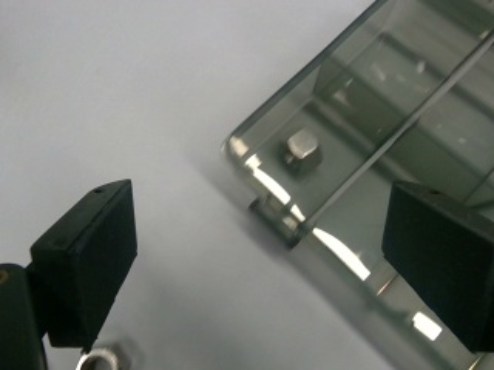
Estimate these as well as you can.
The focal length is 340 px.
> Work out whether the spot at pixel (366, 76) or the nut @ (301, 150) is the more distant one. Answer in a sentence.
As for the spot at pixel (366, 76) and the nut @ (301, 150), the farther away is the spot at pixel (366, 76).
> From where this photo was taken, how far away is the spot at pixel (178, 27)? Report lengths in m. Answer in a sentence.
The spot at pixel (178, 27) lies at roughly 0.205 m from the camera.
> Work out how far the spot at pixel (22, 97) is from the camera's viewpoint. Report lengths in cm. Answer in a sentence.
From the viewpoint of this photo, the spot at pixel (22, 97) is 19.5 cm away.
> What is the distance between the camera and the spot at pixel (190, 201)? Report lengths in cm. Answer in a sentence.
The spot at pixel (190, 201) lies at roughly 17.8 cm from the camera.
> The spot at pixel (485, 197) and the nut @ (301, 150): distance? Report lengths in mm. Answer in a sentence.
A straight line from the spot at pixel (485, 197) to the nut @ (301, 150) would be 80 mm long.
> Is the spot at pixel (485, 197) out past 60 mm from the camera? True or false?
True
